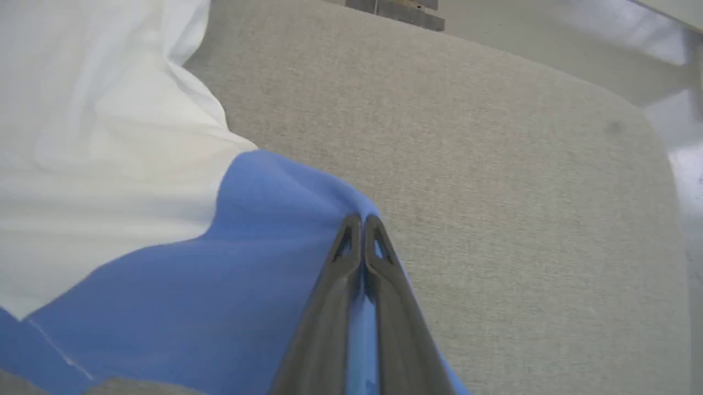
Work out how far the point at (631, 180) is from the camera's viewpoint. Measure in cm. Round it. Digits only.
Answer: 23
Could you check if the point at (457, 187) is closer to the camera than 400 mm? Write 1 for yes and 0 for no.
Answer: 1
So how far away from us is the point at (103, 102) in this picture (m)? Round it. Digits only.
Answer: 0.14
